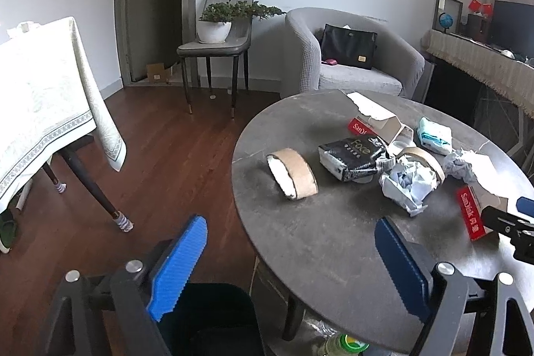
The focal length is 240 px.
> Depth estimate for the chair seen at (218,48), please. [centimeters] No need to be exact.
121
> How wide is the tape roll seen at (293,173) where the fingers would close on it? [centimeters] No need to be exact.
3
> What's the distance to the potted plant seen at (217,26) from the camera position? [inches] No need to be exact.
49
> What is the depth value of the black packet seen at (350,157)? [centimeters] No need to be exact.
24
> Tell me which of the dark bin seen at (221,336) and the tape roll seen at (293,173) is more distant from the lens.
dark bin
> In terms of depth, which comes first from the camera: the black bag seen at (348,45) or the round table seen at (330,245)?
round table
